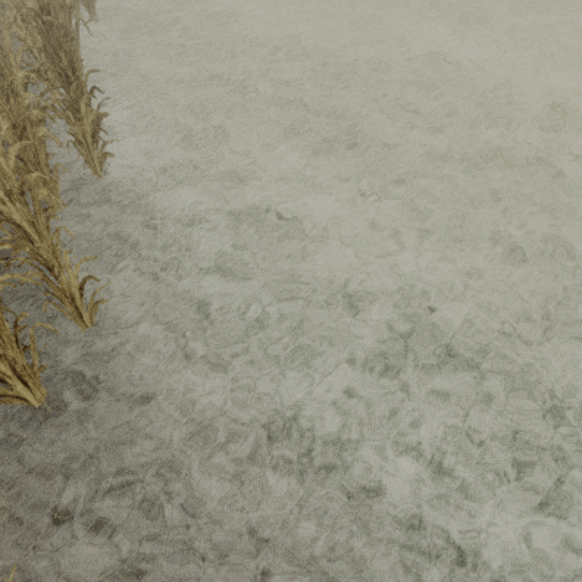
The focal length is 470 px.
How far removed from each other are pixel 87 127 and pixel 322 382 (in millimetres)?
4715

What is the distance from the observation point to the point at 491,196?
6696mm

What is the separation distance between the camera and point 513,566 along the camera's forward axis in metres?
3.40

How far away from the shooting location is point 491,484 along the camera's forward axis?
3851 millimetres

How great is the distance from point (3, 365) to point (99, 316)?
1.43 metres

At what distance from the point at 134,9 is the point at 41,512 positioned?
467 inches

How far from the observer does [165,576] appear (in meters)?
3.34

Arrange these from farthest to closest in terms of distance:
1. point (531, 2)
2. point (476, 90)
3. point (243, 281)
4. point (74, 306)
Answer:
point (531, 2) > point (476, 90) > point (243, 281) > point (74, 306)

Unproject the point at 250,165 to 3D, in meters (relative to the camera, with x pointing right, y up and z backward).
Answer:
(-0.62, 1.82, -7.31)

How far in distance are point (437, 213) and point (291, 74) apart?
15.4 feet

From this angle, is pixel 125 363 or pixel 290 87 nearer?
pixel 125 363

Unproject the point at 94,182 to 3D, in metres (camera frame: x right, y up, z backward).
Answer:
(-2.87, 1.52, -7.01)

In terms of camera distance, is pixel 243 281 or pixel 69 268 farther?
pixel 243 281

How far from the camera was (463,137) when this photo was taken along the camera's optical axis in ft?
25.5

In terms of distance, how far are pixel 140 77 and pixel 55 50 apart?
161 cm

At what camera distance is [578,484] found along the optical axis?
3.85m

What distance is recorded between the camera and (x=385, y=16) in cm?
1123

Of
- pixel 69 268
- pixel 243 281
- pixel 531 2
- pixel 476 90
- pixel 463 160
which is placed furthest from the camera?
pixel 531 2

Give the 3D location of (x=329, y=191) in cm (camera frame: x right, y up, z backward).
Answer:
(53, 133, -681)

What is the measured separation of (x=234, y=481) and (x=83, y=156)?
5185 mm

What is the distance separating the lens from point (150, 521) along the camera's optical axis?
3.63 metres

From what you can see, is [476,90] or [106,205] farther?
[476,90]

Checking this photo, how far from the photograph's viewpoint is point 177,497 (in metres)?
3.78
